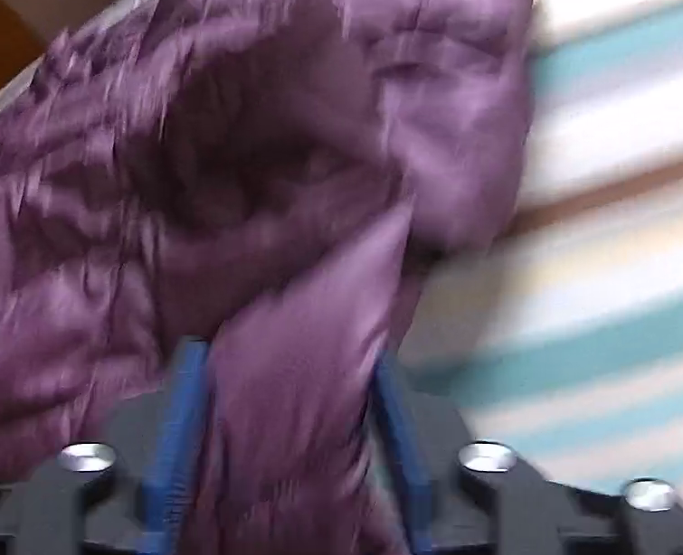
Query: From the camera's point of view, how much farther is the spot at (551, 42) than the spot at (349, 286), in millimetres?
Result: approx. 90 mm
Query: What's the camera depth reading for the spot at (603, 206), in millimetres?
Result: approx. 167 mm
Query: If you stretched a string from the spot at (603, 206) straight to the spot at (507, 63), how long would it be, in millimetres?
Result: approx. 56 mm
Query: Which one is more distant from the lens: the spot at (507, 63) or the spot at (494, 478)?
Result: the spot at (507, 63)
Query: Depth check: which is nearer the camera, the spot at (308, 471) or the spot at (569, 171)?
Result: the spot at (308, 471)
